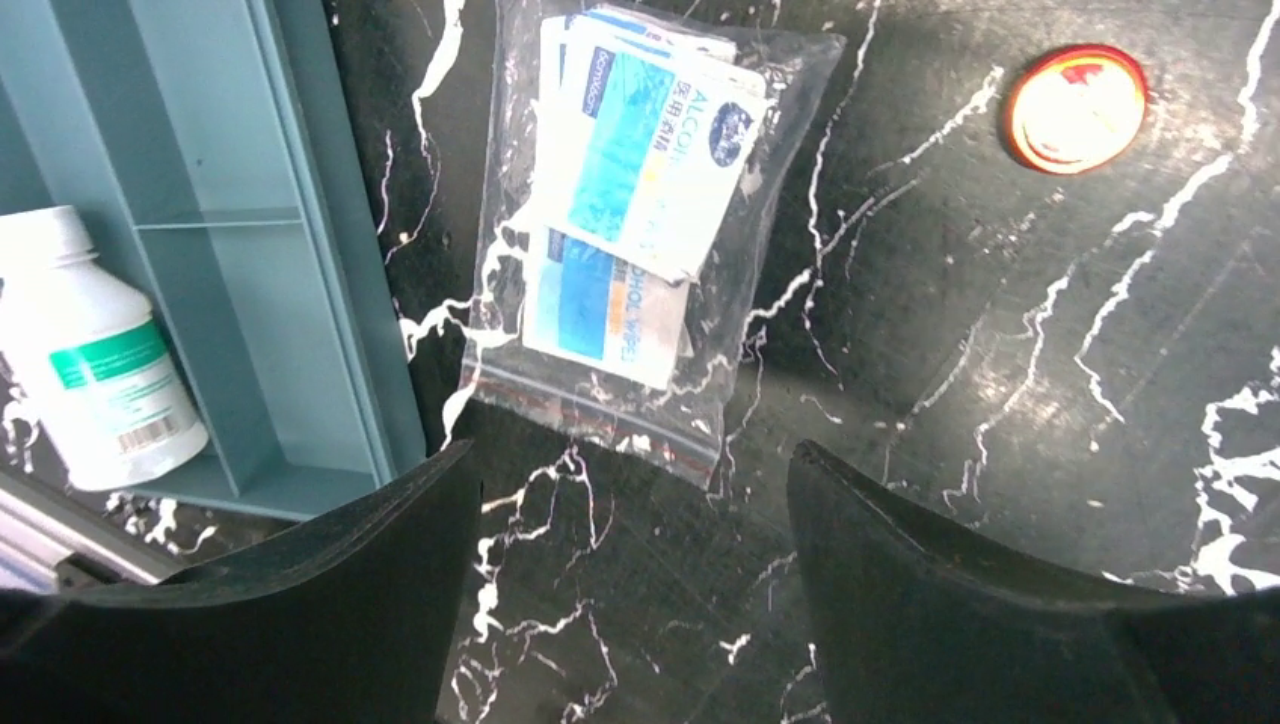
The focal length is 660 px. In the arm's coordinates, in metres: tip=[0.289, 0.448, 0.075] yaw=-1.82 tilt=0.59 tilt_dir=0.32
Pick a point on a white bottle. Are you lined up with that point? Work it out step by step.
White bottle: pixel (82, 346)
Going straight down, the gripper lands at: (692, 368)
Error right in the picture: about -0.205 m
Error up in the picture: about -0.004 m
Picture right, in the arm's axes = (cos(yaw), sin(yaw)) = (cos(-1.82), sin(-1.82)) = (-0.247, -0.969)
Picture up, in the arm's axes = (-sin(yaw), cos(yaw)) = (0.969, -0.247)
Move = error right * picture right + error up * picture up = -0.205 * (-0.247, -0.969) + (-0.004) * (0.969, -0.247) = (0.047, 0.200) m
New position = tip + move = (0.289, 0.448) + (0.047, 0.200) = (0.336, 0.648) m
Distance to move = sqrt(0.047^2 + 0.200^2) = 0.205 m
Lined up (within 0.02 m)? 0.205 >= 0.02, so no
